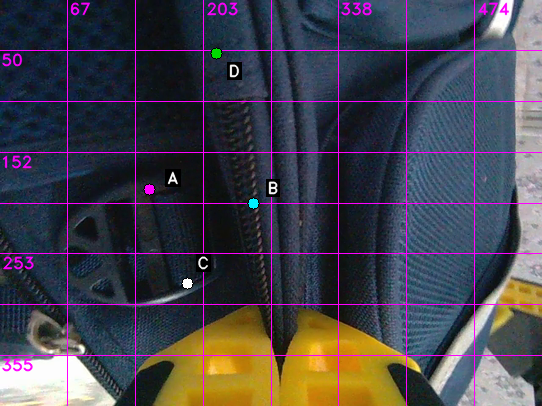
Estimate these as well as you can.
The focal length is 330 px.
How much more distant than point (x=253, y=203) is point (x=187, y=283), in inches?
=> 1.1
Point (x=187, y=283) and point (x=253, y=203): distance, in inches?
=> 1.6
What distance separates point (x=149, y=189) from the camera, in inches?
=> 3.3
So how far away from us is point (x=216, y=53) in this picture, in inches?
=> 2.5
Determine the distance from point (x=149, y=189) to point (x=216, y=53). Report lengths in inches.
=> 1.5
